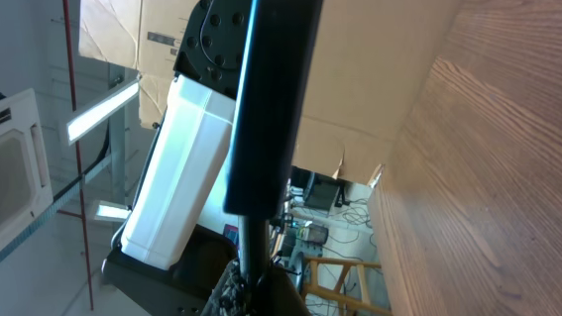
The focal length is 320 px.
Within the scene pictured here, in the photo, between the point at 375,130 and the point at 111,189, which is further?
the point at 111,189

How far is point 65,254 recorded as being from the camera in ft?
13.184

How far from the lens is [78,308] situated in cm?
425.4

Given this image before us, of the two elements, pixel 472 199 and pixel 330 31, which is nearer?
pixel 472 199

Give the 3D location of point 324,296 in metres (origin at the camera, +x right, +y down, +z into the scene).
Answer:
(0.302, 0.969, 2.252)

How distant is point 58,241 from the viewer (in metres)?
3.836

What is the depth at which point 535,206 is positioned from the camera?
1.215 ft

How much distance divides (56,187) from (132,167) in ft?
3.285

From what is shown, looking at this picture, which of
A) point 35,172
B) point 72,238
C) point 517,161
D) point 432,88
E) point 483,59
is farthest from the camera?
point 72,238

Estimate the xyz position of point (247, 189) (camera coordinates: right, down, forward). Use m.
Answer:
(-0.007, 0.006, 0.061)

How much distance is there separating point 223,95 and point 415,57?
631 millimetres

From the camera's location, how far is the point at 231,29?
197 millimetres

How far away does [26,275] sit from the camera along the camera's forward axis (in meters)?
3.414

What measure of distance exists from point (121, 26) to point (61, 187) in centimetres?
357.9

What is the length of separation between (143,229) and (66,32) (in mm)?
3367

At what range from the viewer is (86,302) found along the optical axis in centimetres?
433.8

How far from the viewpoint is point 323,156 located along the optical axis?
2.793ft
